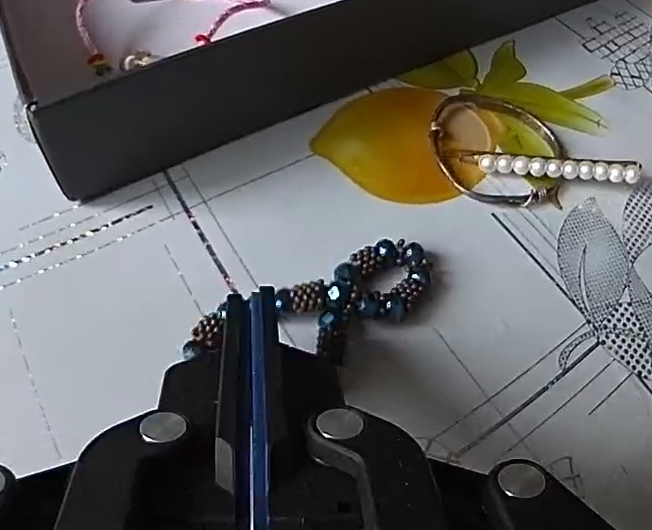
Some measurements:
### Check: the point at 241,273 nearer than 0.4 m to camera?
yes

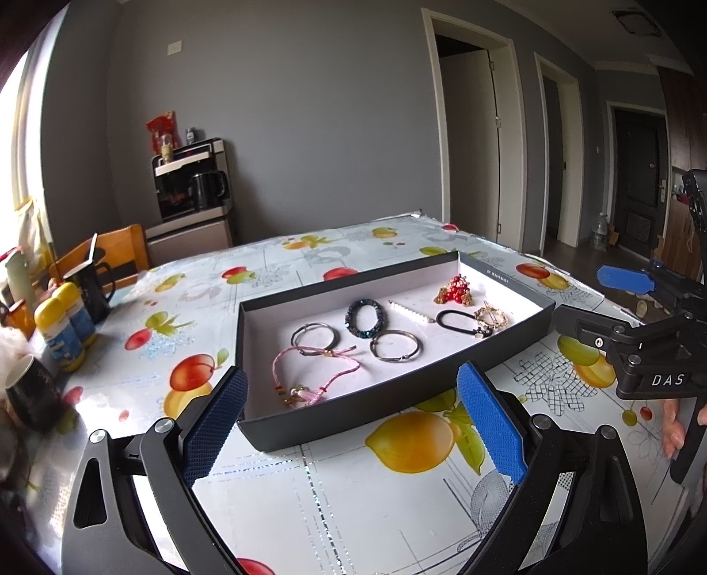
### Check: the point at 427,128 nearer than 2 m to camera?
yes

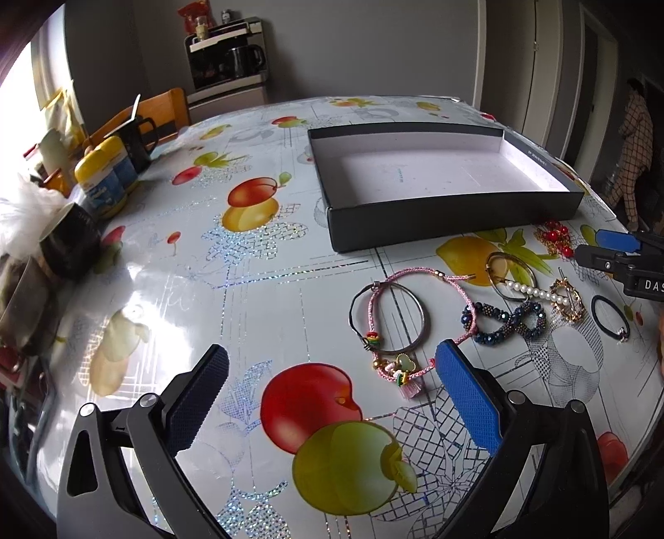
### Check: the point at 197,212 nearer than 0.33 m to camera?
yes

